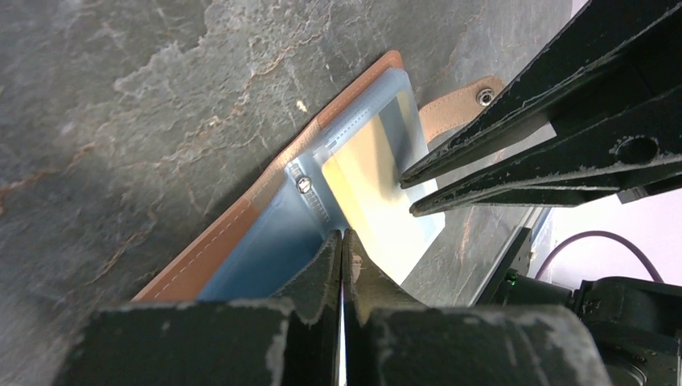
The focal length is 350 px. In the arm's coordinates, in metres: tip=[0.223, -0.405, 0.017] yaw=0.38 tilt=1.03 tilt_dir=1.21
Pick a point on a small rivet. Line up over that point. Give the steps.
Small rivet: at (304, 185)
Where the gripper would land: (330, 234)
Gap right in the image: about -0.020 m
Gap up in the image: about 0.025 m
Image right, in the arm's axes = (cos(yaw), sin(yaw)) = (cos(0.38), sin(0.38)) = (0.929, 0.371)
Image up, in the arm's axes = (-sin(yaw), cos(yaw)) = (-0.371, 0.929)
Move = gap right * image right + gap up * image up = -0.020 * (0.929, 0.371) + 0.025 * (-0.371, 0.929) = (-0.028, 0.016) m
New position = tip + move = (0.223, -0.405) + (-0.028, 0.016) = (0.195, -0.389) m
Length of the move = sqrt((-0.028)^2 + 0.016^2) = 0.032 m
Lined up before the move (within 0.02 m)? 0.032 >= 0.02, so no
